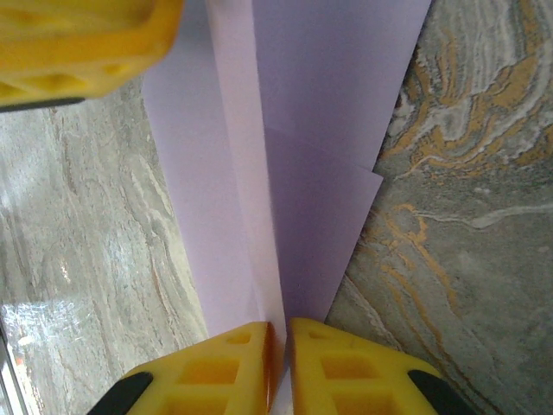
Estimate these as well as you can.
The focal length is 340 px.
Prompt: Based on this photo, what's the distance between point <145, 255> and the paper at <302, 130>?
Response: roughly 9.3cm

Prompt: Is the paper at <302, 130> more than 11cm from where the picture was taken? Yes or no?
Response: no

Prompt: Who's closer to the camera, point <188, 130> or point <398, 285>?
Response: point <398, 285>

